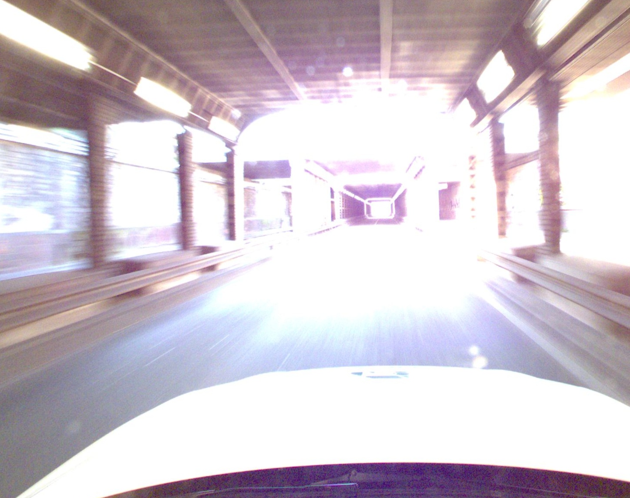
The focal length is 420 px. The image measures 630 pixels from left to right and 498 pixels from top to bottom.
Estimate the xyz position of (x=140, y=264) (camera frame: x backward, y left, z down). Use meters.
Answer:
(-8.60, 3.16, 0.23)

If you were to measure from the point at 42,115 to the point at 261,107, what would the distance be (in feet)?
21.7

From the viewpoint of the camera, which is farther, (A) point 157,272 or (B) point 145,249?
(B) point 145,249

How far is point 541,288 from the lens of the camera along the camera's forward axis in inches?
236

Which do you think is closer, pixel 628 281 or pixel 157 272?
pixel 628 281

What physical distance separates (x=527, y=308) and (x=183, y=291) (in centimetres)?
641

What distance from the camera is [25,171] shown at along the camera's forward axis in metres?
14.5

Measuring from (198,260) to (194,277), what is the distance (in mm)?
441

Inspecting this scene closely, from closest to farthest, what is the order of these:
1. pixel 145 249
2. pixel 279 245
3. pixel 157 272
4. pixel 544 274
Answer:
pixel 544 274 < pixel 157 272 < pixel 145 249 < pixel 279 245

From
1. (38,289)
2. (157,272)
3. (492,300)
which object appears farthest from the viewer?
(157,272)

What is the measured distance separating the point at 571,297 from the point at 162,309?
658cm

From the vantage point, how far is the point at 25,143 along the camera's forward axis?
14.4 meters

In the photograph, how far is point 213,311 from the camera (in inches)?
297

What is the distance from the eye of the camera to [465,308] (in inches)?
261

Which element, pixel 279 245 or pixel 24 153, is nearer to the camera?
pixel 24 153

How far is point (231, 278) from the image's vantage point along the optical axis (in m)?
11.4

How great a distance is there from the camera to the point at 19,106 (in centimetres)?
1273

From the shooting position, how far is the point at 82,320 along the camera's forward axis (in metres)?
6.59

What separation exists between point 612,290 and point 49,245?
53.0 feet

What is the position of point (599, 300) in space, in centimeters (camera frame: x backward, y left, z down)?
(-423, -309, 56)

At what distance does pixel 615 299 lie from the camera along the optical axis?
3798 mm

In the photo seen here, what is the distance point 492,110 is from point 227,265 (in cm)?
822

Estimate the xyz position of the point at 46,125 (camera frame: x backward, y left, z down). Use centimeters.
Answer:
(-1505, 859, -407)
